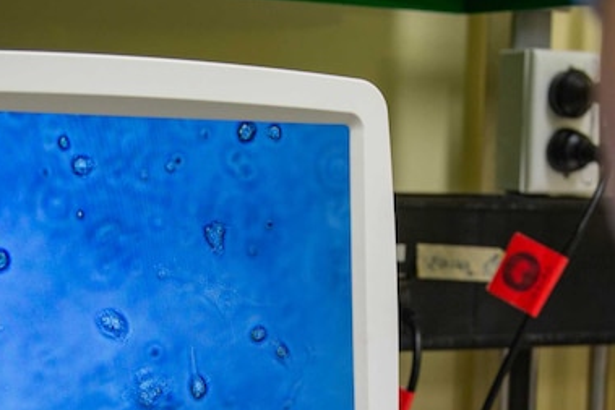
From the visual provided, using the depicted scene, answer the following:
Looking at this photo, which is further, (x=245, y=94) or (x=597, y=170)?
(x=597, y=170)

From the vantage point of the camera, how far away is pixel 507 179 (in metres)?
1.56

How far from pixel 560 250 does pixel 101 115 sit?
707 mm

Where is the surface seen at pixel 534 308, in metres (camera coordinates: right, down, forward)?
(0.23, 0.10, 1.46)

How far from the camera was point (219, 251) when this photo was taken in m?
0.99

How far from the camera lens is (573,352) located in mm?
1665

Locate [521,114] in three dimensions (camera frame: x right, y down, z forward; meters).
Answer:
(0.22, -0.09, 1.54)

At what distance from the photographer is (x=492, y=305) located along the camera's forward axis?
148 centimetres

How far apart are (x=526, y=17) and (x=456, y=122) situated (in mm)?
133

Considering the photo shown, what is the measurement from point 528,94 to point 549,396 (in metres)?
0.35

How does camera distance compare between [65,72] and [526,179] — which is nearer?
[65,72]

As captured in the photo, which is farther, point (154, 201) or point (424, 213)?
point (424, 213)

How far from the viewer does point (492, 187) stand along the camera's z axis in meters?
1.60

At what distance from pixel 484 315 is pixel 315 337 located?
48cm

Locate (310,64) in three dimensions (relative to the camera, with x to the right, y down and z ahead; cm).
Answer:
(0, -14, 151)

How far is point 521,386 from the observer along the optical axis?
5.24ft

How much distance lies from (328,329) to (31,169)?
243mm

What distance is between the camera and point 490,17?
160cm

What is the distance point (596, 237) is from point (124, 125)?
2.47 feet

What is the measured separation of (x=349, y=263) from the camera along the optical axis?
105 cm

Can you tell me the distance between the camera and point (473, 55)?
160cm
